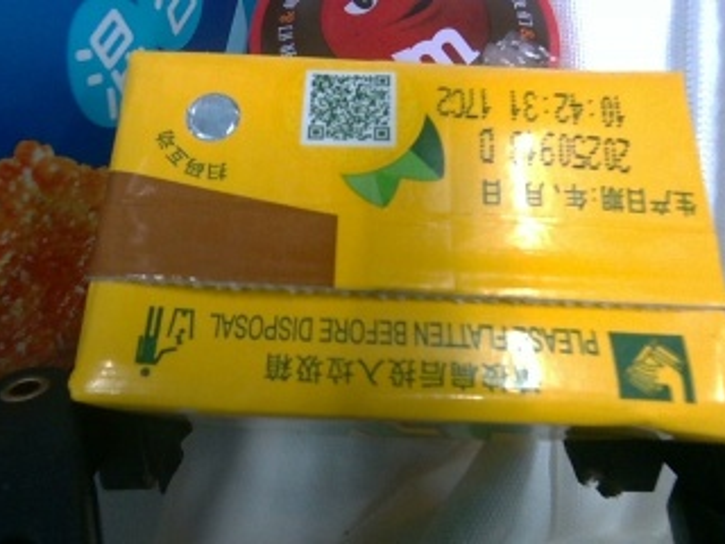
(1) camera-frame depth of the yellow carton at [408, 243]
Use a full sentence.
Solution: The distance from the camera to the yellow carton at [408, 243] is 6.6 centimetres.
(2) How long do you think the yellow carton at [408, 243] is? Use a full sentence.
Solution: In the real world, the longest dimension of the yellow carton at [408, 243] is about 8.3 centimetres.
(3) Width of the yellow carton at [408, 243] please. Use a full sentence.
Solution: In reality, the yellow carton at [408, 243] is 5.0 centimetres wide.
